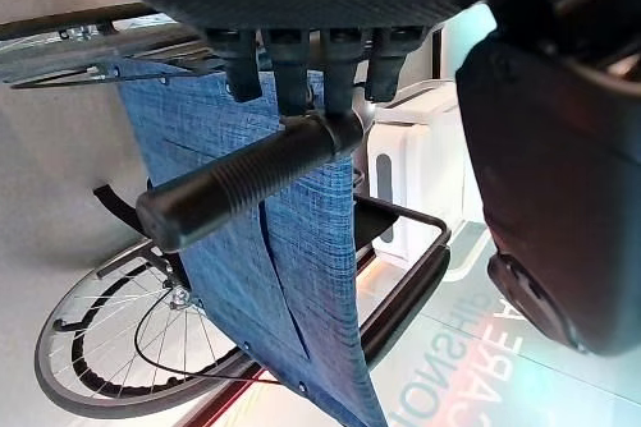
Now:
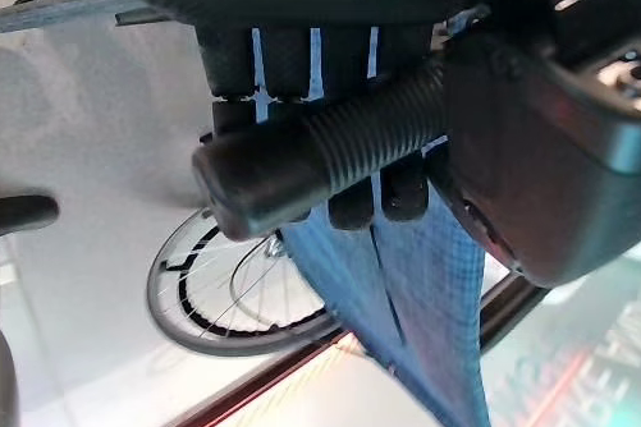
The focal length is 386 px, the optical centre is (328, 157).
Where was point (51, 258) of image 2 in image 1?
out of view
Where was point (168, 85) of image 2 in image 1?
[52, 142]
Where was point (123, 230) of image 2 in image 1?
[19, 302]
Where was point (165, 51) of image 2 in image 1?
[44, 109]
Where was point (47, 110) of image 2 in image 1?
out of view
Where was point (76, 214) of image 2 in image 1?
out of view
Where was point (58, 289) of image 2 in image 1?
out of view
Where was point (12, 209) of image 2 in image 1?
out of view
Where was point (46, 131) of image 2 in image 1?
out of view
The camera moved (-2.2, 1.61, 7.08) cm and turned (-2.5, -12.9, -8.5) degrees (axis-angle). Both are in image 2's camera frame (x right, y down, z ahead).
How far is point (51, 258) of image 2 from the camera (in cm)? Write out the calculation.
Same point in image 1: out of view, so can't triangulate
Depth by eye: about 72.0 cm
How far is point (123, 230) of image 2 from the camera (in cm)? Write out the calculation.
Same point in image 1: (19, 302)
Lens distortion: small
With the camera's turn undone = (19, 302) rotated by (2.5, 12.9, 8.5) degrees = (131, 231)
Disparity in x = 131 - 123 = 8 px, too small to triangulate
Depth by eye: about 79.0 cm
